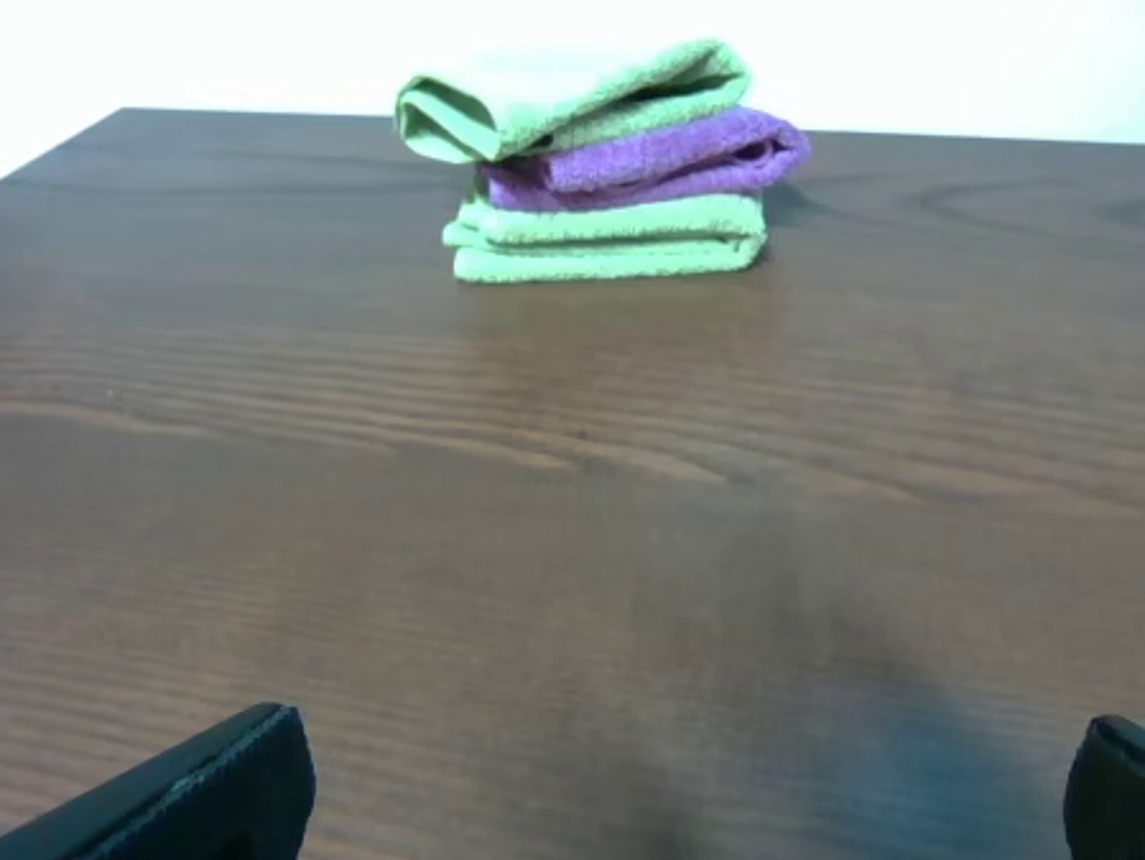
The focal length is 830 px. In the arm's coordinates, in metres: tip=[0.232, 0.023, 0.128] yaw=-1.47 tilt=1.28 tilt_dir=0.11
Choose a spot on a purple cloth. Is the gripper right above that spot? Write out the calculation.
Purple cloth: pixel (730, 151)
Going straight down, the gripper lands: below the image
Error right in the image ≈ 0.019 m
Error up in the image ≈ 0.361 m
Image right, in the arm's axes = (cos(yaw), sin(yaw)) = (cos(-1.47), sin(-1.47)) = (0.101, -0.995)
Image up, in the arm's axes = (-sin(yaw), cos(yaw)) = (0.995, 0.101)
Move = error right * image right + error up * image up = 0.019 * (0.101, -0.995) + 0.361 * (0.995, 0.101) = (0.361, 0.018) m
Goal = tip + move = (0.232, 0.023) + (0.361, 0.018) = (0.593, 0.041) m
Distance to move = sqrt(0.361^2 + 0.018^2) = 0.361 m
Lined up (within 0.02 m)? 0.361 >= 0.02, so no
